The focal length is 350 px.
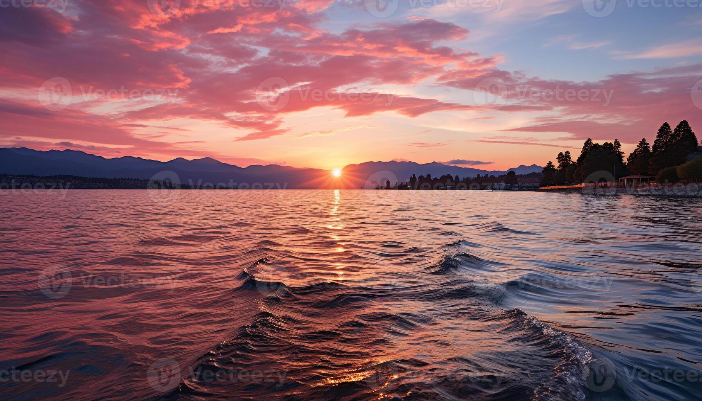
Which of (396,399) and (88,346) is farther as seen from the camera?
(88,346)

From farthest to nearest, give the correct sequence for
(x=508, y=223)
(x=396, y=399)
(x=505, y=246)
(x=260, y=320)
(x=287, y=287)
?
(x=508, y=223), (x=505, y=246), (x=287, y=287), (x=260, y=320), (x=396, y=399)

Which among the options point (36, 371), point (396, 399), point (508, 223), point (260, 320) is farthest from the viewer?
point (508, 223)

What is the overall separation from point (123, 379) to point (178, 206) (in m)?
79.2

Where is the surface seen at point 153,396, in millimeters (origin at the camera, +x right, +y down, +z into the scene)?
(-3339, 3308, 5852)

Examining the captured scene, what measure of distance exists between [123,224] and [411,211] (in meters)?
41.6

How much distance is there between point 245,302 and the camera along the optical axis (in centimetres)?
1088

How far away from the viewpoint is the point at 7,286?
12953 mm

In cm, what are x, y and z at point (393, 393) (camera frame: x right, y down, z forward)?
(70, 320, 574)

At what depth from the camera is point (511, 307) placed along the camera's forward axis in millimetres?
10219

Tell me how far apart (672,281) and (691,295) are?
2.13 metres

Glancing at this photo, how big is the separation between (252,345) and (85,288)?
29.8ft

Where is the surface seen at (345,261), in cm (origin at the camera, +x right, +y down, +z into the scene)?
(-29, 309, 1748)

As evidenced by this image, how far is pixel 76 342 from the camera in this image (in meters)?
8.16

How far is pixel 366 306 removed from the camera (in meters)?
10.4

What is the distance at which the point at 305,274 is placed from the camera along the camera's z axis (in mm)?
14664

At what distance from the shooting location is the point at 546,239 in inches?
991

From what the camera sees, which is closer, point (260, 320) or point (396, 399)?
point (396, 399)

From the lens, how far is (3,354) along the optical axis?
24.8ft

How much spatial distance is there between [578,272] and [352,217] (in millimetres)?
35859

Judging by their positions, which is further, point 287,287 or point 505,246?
point 505,246

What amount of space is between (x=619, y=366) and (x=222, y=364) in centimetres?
772

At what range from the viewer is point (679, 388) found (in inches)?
237
